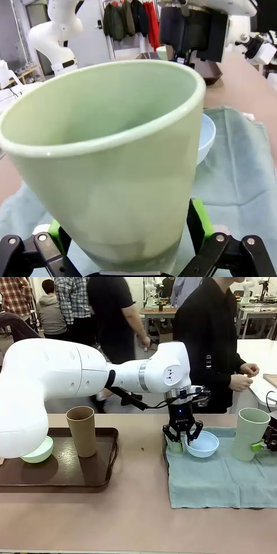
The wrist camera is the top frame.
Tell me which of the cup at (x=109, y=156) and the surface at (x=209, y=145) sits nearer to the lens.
the cup at (x=109, y=156)
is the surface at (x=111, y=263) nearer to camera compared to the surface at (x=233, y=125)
yes
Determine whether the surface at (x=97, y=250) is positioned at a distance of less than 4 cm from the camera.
no
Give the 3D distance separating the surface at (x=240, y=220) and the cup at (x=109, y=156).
approx. 19.3 cm
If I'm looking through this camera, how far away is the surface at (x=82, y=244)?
approx. 8.2 cm
